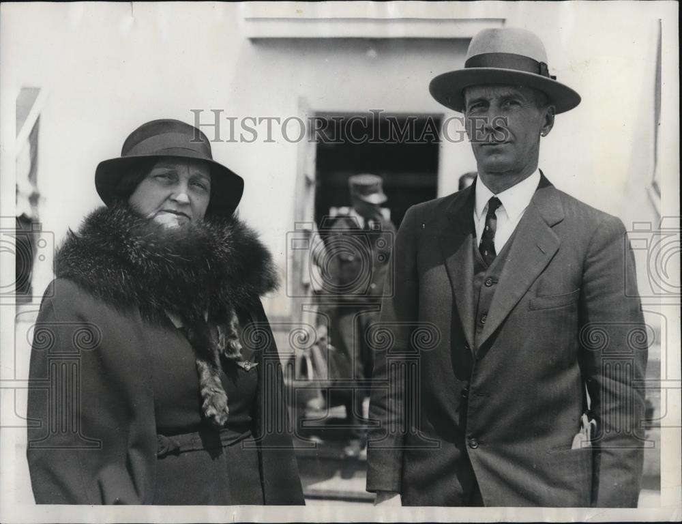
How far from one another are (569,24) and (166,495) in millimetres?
2459

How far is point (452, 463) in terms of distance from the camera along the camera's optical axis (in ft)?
9.03

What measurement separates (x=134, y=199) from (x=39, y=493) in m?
1.24

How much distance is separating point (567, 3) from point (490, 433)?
5.72ft

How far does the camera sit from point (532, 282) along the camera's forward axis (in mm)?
2699

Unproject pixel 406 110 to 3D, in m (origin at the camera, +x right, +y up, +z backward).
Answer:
(0.27, 0.62, -2.94)

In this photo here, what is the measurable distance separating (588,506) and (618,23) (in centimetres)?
195

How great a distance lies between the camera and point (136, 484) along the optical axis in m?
2.70

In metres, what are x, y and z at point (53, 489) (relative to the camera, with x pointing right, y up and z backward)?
(-1.14, -0.90, -2.86)

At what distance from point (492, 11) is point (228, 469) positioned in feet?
6.85

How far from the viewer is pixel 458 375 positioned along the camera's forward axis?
2764 mm

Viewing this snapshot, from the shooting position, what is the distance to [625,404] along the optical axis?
2852 millimetres

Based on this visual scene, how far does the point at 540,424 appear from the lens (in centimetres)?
276

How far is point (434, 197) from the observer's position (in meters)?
2.92

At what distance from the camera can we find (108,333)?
9.04 ft

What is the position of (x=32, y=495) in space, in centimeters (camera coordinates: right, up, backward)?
(-126, -95, -294)

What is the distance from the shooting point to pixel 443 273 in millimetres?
2797

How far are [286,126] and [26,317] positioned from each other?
1319mm
